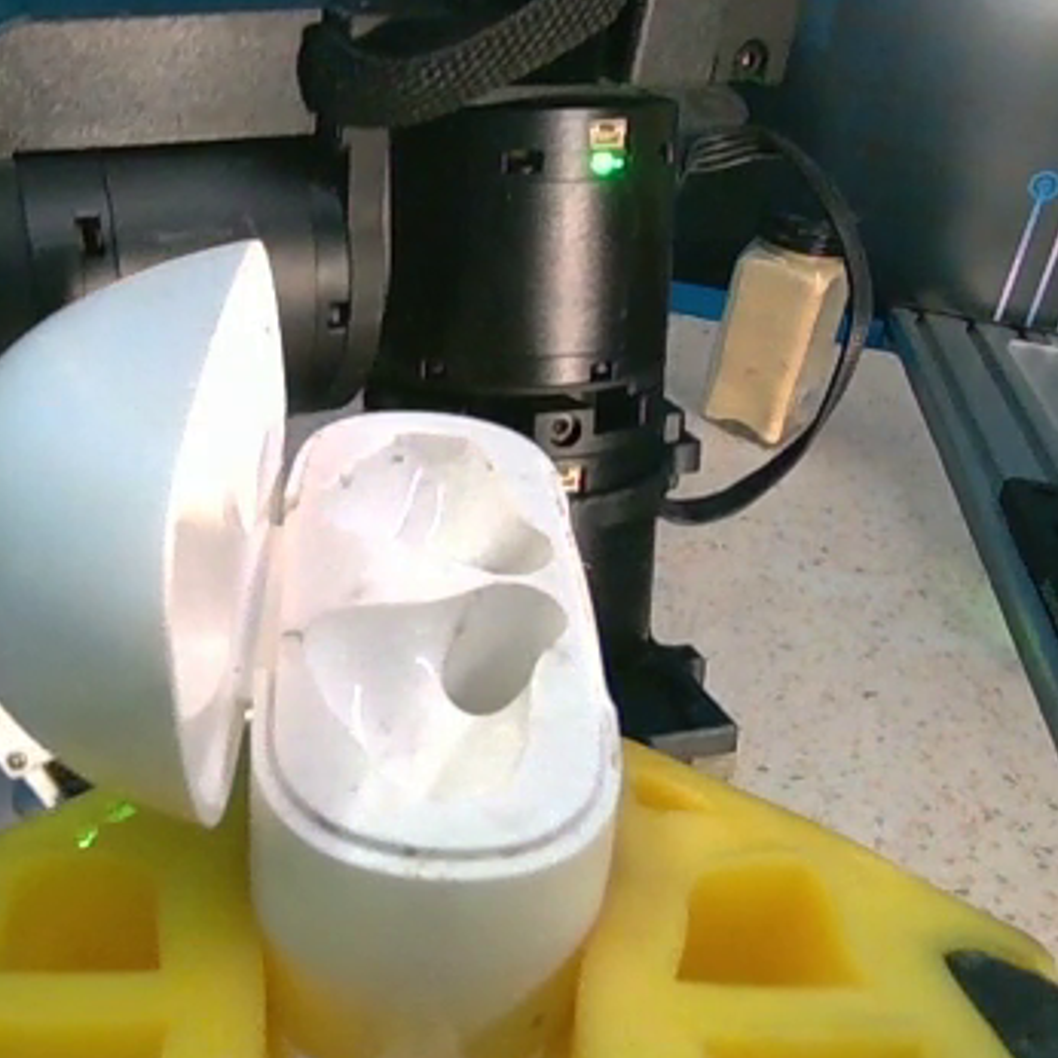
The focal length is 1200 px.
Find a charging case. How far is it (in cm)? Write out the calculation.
Location: (429, 704)
Endpoints: (50, 321), (582, 941)
Size in pixels = √((582 - 50)² + (941 - 321)²) = 817 px
Real size ≈ 4.4 cm
Depth = focal length · real size / size in pixels = 1200 · 4.4 / 817 = 6.5 cm
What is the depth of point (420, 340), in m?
0.202
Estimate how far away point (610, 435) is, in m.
0.207
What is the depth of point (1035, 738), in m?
0.383
